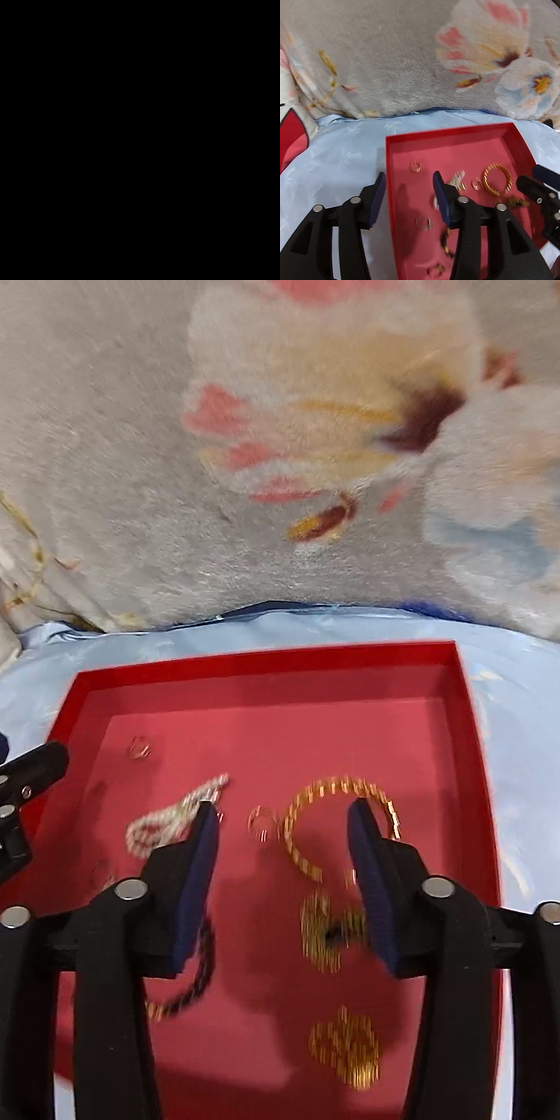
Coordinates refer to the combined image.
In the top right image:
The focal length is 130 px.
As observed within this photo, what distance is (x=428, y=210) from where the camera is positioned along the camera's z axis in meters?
0.172

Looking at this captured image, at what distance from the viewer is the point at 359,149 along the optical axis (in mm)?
239

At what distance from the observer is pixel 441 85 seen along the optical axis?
0.832ft

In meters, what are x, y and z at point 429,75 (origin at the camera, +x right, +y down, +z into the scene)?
(0.021, -0.124, 0.235)

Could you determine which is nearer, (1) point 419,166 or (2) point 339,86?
(1) point 419,166

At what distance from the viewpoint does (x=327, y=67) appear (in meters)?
0.201

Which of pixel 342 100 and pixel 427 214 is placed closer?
pixel 427 214

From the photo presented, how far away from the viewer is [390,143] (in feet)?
0.664

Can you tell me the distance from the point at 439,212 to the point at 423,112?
0.219 metres

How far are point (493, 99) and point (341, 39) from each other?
13.46 inches

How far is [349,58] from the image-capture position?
0.632 ft

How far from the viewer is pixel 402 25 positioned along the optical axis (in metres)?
0.150

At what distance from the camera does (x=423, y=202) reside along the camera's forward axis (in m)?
0.179

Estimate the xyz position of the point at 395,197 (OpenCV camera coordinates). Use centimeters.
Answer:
(-3.4, 8.5, 18.0)

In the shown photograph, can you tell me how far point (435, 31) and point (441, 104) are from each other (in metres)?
0.168

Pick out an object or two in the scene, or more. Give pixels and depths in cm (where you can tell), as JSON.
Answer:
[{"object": "gold bangle", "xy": [496, 180]}, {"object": "shallow red tray", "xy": [452, 131], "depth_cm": 20.7}, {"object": "grey floral blanket", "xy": [398, 64], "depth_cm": 21.5}, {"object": "cushion", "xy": [333, 161], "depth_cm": 21.8}, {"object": "silver chain", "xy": [457, 179]}]

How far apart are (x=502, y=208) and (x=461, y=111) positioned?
0.265m

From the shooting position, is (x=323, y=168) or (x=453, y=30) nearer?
(x=453, y=30)
